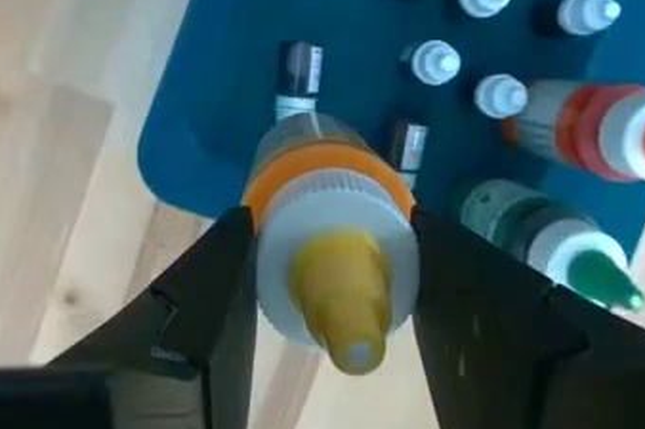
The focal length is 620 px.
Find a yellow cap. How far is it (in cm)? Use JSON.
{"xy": [340, 269], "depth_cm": 9.2}
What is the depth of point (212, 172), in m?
0.281
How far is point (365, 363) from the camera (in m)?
0.083
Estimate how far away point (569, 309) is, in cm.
6.9
